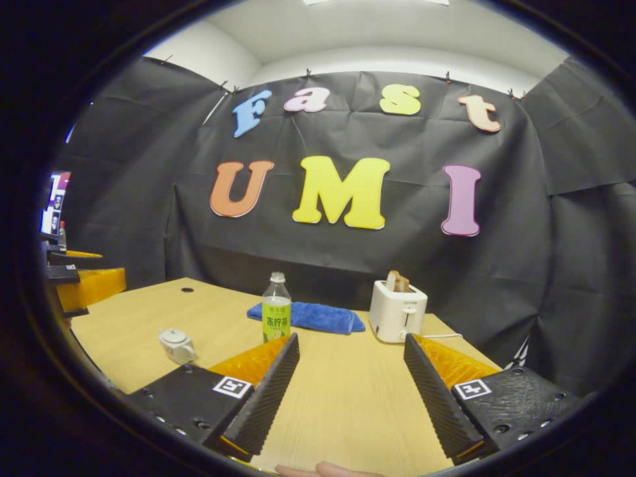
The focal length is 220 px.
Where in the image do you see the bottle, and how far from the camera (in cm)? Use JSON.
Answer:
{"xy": [276, 315], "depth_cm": 40.1}

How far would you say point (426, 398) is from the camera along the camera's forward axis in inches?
2.79

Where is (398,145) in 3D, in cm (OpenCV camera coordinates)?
(31.3, -44.0, 75.1)

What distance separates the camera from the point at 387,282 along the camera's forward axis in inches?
25.75

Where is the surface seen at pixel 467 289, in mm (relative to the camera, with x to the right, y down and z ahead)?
(540, 214, 618)

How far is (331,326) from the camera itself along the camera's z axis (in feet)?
1.91

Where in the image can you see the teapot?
(176, 344)

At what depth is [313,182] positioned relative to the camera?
840 millimetres

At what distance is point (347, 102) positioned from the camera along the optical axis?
0.84m

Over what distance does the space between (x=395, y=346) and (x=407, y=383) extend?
18.3 centimetres

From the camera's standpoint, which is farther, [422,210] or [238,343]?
[422,210]

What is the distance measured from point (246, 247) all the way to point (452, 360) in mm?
897

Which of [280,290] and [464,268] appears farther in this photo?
[464,268]

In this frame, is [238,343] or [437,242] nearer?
[238,343]

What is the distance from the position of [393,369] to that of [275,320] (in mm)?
290

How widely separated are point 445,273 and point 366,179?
0.50 meters

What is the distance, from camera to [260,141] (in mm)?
952

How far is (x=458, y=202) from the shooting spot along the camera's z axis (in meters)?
0.63

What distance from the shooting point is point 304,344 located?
0.49 m
